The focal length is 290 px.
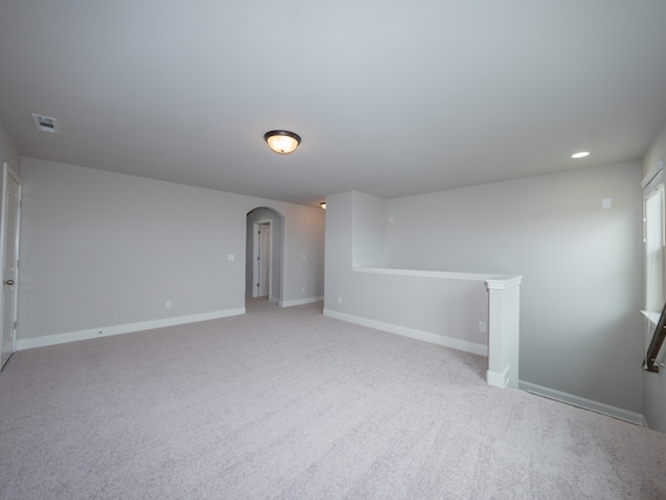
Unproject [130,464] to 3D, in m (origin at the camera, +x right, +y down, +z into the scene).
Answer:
(-1.17, 1.24, 1.68)

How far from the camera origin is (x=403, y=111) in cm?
235

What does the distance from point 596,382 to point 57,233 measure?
733 cm

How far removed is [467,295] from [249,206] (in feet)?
14.1

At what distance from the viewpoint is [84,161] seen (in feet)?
12.4

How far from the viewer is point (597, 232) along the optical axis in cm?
362

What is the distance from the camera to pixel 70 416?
85.5 inches

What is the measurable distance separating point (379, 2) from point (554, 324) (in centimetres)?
444

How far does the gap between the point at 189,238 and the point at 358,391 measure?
156 inches

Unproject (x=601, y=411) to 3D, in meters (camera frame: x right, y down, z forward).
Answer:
(3.43, 2.06, 3.60)

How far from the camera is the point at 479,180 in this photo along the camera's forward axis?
4.39 m

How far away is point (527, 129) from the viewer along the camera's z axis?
261cm

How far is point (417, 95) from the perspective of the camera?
211cm

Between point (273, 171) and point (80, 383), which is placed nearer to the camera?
point (80, 383)

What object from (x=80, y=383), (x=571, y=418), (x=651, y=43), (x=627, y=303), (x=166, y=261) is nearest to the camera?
(x=651, y=43)

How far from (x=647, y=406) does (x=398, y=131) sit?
4.10 m

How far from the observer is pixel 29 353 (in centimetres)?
349

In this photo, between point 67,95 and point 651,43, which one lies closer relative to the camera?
point 651,43

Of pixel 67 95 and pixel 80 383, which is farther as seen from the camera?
pixel 80 383

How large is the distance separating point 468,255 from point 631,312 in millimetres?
2015

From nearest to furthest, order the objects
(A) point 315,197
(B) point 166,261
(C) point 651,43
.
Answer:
1. (C) point 651,43
2. (B) point 166,261
3. (A) point 315,197

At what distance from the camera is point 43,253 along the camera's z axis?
12.4 ft

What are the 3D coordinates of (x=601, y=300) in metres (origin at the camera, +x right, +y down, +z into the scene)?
(3.41, 0.64, 3.59)
